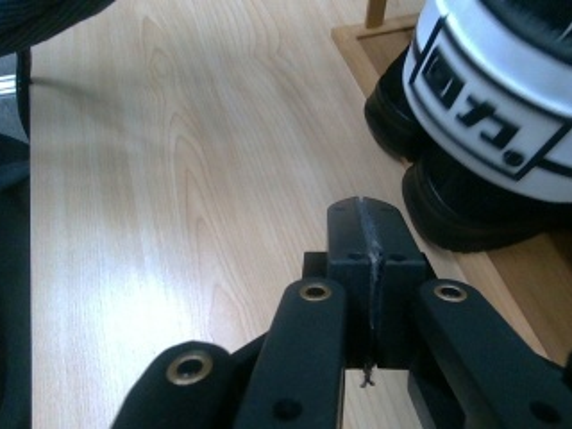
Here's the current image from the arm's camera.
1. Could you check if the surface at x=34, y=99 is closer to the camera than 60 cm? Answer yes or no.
yes
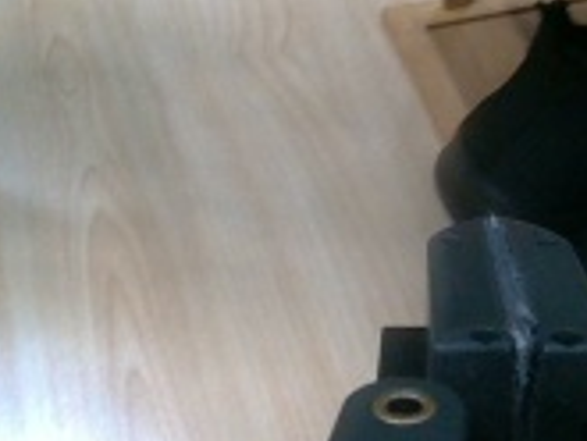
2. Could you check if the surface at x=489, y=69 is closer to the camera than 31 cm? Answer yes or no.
no
